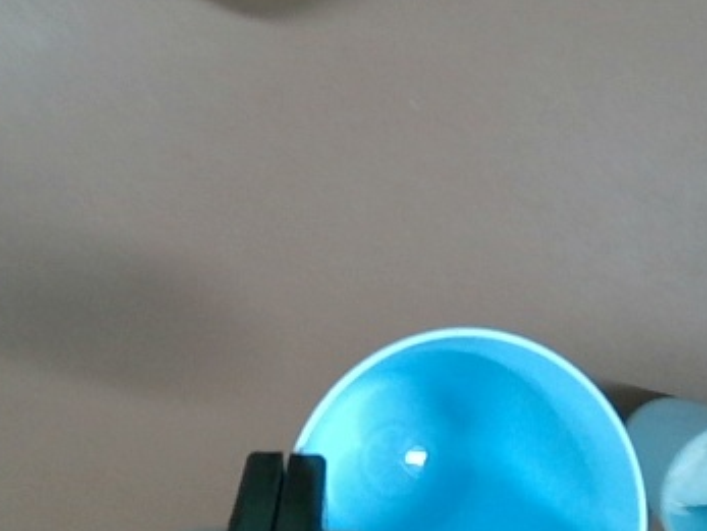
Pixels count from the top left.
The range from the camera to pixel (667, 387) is 45.6 centimeters.
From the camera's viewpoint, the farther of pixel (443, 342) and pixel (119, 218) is pixel (119, 218).
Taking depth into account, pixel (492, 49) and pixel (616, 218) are 11.7 centimeters apart.
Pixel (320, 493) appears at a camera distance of 14.6 centimeters.
